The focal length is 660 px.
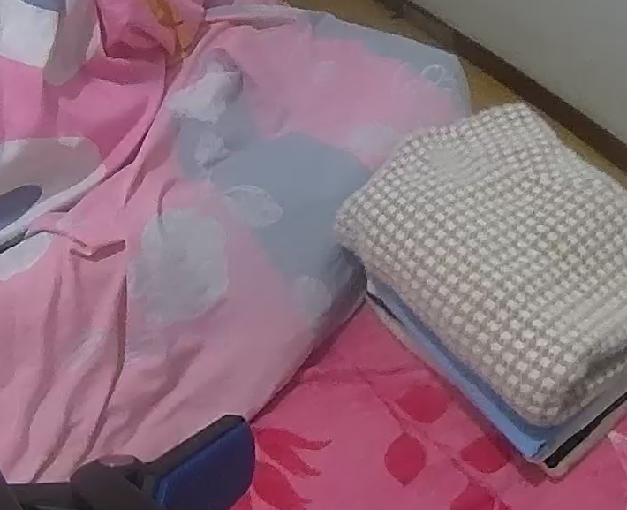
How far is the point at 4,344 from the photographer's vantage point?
2.069ft

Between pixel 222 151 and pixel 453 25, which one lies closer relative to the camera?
pixel 222 151

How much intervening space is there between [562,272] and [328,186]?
0.29 m

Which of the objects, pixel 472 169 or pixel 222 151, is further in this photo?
pixel 222 151

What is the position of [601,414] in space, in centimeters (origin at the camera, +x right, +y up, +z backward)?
(24.3, -13.9, -52.0)

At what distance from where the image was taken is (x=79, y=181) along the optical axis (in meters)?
0.68

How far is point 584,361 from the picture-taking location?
425mm

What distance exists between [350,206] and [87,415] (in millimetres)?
339

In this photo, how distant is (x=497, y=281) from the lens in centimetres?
48.6

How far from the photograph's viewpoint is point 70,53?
2.168 ft

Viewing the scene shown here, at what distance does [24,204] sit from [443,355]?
0.46 m

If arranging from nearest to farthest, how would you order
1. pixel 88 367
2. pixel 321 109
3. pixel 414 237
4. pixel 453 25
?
1. pixel 414 237
2. pixel 88 367
3. pixel 321 109
4. pixel 453 25

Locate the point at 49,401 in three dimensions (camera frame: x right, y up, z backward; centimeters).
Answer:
(-27.8, -14.4, -63.4)

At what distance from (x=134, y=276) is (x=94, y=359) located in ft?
0.31

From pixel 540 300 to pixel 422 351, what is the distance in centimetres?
17.4

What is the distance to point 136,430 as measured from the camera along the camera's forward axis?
2.158 ft

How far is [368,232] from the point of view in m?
0.58

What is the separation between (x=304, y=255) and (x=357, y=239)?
9.9 cm

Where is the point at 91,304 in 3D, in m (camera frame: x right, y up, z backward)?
(-0.223, -0.047, -0.635)

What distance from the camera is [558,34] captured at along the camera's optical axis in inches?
62.69

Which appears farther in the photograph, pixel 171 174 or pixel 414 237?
pixel 171 174

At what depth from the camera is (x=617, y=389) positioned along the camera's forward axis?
0.50 meters

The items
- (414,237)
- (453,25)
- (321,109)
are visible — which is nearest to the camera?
(414,237)
